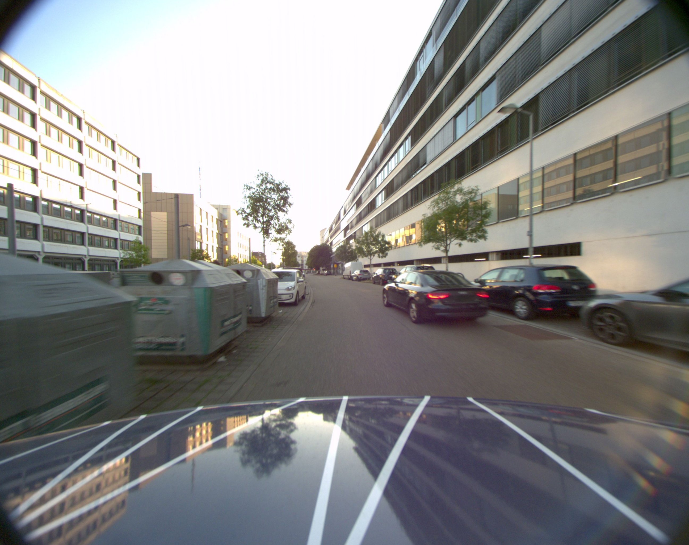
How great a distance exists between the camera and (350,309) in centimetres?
966

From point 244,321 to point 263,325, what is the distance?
5.91ft

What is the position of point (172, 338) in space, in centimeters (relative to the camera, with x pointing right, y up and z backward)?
(-234, -85, -327)

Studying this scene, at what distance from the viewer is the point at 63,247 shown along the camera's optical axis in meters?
30.6

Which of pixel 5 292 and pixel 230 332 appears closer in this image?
pixel 5 292

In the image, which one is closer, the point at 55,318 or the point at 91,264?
the point at 55,318

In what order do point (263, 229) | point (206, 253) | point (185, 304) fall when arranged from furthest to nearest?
1. point (206, 253)
2. point (263, 229)
3. point (185, 304)

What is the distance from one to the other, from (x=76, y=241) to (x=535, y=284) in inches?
1947

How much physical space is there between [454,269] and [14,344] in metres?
20.5

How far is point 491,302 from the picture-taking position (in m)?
5.04

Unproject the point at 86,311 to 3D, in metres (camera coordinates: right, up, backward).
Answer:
(-2.03, -0.28, -1.89)

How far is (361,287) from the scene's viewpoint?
20115 mm

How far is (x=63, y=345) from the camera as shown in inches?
64.4

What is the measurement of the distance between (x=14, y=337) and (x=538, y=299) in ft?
26.7

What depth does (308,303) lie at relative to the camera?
1148 cm

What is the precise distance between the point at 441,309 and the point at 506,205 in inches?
486

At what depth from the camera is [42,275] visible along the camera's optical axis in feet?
92.7

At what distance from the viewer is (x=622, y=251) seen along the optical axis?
29.5ft

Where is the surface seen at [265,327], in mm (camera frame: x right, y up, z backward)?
(-2212, -1443, -6699)

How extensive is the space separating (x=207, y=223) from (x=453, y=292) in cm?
7957

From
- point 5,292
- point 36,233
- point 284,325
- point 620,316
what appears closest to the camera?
point 5,292

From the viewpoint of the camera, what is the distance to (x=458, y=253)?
1856 cm
